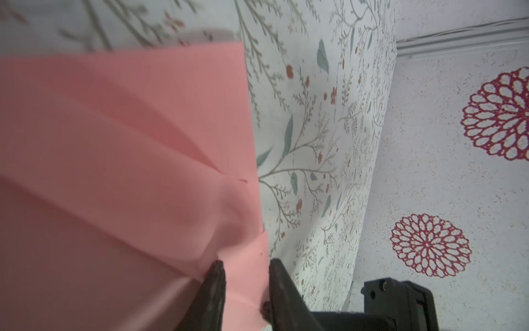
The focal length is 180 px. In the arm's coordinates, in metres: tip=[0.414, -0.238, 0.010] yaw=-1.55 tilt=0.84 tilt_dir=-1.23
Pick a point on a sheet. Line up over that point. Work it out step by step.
Sheet: pixel (320, 52)
Going straight down, the gripper lands at: (231, 258)
Offset right in the image: about 0.102 m
Offset up in the image: about 0.119 m
Image right, in the arm's axes = (cos(yaw), sin(yaw)) = (cos(-1.55), sin(-1.55)) = (0.021, -1.000)
Image up, in the arm's axes = (-sin(yaw), cos(yaw)) = (1.000, 0.021)
Move = offset right * image right + offset up * image up = 0.102 * (0.021, -1.000) + 0.119 * (1.000, 0.021) = (0.121, -0.100) m
New position = tip + move = (0.414, -0.238) + (0.121, -0.100) = (0.535, -0.338) m
Distance to move = sqrt(0.121^2 + (-0.100)^2) = 0.157 m
Lined up to begin with (within 0.02 m)? 0.157 >= 0.02, so no
